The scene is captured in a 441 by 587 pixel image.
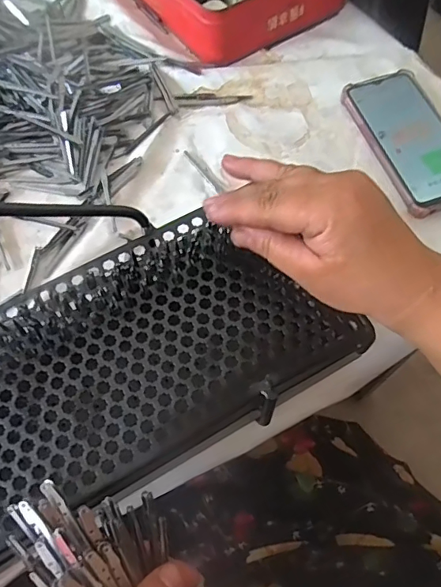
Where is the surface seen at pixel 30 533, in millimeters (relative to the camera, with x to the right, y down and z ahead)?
(-92, 117, 229)

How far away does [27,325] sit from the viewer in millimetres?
320

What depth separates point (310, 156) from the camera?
1.632 feet

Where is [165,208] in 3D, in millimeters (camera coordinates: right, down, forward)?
(-51, -77, 458)

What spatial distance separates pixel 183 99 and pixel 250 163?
0.23m

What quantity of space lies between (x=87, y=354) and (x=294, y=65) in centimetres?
39.5

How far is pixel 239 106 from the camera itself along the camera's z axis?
1.714 feet

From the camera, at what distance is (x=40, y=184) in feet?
1.52

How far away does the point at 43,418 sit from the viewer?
293 millimetres

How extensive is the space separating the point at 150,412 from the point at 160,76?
378mm

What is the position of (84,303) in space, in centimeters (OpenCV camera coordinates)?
(-9.0, 0.7, 32.6)

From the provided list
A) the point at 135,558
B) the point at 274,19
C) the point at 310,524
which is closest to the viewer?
the point at 135,558

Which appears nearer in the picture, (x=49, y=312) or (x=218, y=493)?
(x=49, y=312)

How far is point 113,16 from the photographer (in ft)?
1.86

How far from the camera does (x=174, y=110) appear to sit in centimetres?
51.6

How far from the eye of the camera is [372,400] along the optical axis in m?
0.87

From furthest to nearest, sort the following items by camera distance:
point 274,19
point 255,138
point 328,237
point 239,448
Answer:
1. point 274,19
2. point 255,138
3. point 239,448
4. point 328,237

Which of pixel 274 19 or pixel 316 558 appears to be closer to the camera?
pixel 316 558

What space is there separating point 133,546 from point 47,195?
32.2cm

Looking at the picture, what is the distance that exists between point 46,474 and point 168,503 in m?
0.13

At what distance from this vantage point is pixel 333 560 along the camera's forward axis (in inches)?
11.61

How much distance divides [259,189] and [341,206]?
57 mm

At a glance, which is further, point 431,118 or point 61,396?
point 431,118
